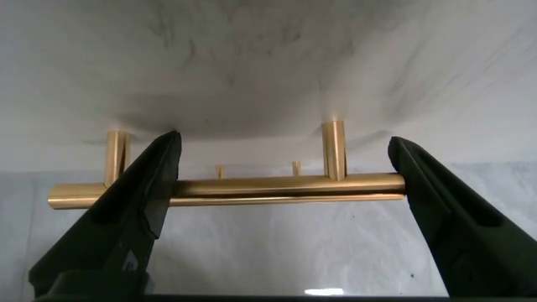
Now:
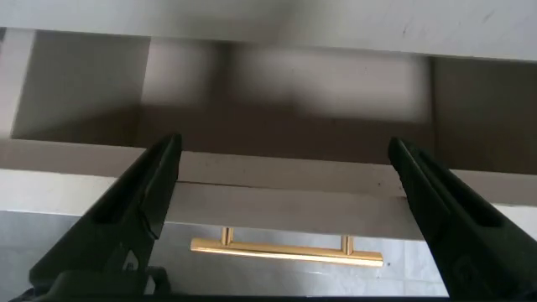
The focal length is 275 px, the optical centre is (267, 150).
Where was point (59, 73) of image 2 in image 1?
out of view
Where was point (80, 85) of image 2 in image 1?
out of view
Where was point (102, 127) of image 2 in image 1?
out of view
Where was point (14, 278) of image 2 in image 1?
out of view
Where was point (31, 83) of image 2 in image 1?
out of view
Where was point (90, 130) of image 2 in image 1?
out of view
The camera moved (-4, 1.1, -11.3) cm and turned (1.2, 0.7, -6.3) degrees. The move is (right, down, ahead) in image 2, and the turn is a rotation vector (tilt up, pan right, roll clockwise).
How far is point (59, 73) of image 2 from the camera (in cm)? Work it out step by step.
Same point in image 1: out of view, so can't triangulate
Depth by eye ≈ 20.4 cm
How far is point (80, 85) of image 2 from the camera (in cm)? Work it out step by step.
Same point in image 1: out of view, so can't triangulate
Depth by eye ≈ 22.3 cm
